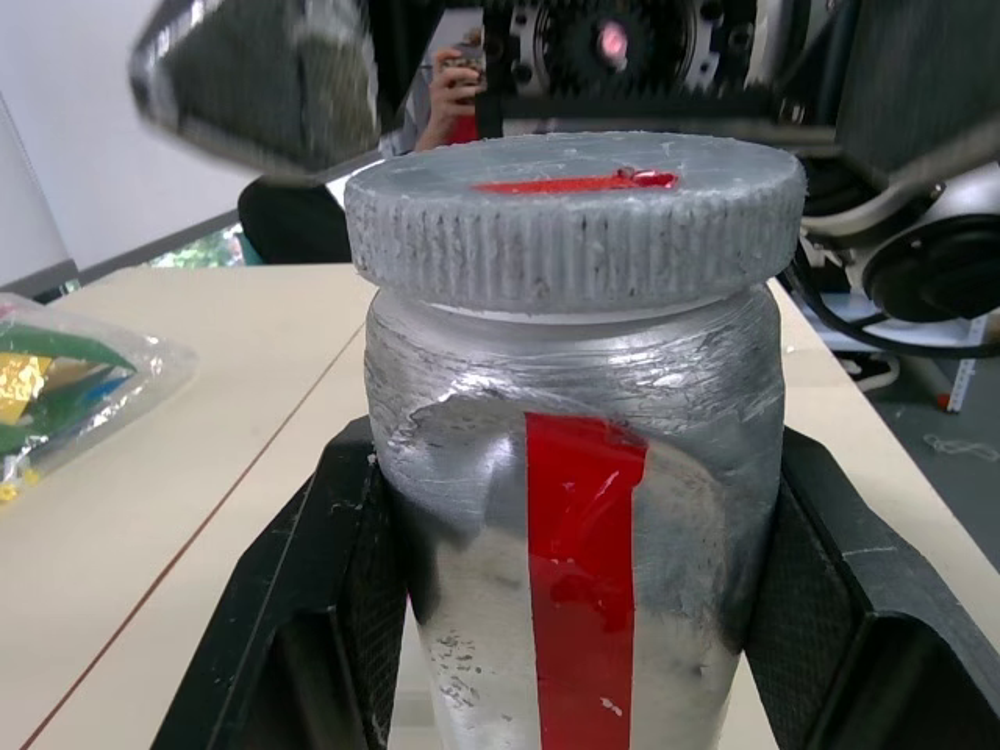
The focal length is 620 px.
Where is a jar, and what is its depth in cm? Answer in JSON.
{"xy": [572, 532], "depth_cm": 6.2}
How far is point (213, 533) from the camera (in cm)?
30.0
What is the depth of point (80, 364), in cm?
36.7
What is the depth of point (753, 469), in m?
0.064
